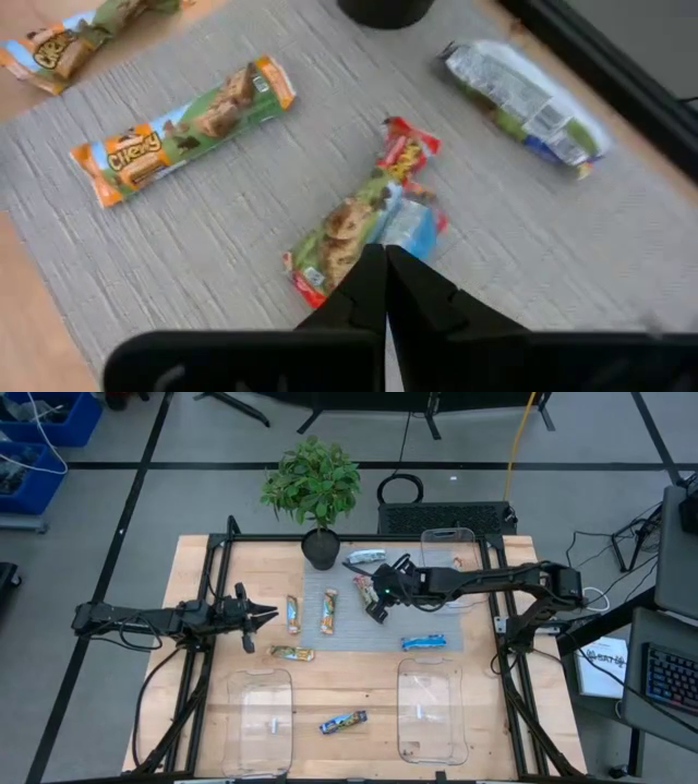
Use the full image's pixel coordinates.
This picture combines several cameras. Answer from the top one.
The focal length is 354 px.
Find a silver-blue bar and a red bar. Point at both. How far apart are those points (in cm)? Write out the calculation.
Silver-blue bar: at (521, 100), depth ~ 23.5 cm
Red bar: at (366, 222), depth ~ 20.2 cm
Offset across the image ~ 13.2 cm
Depth offset = 23.5 - 20.2 = 3.3 cm
Total distance = sqrt(offset across the image**2 + depth offset**2) = sqrt(13.2**2 + 3.3**2) = 13.6 cm
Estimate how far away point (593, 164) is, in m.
0.251
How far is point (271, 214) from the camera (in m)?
0.228
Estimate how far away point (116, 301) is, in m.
0.207
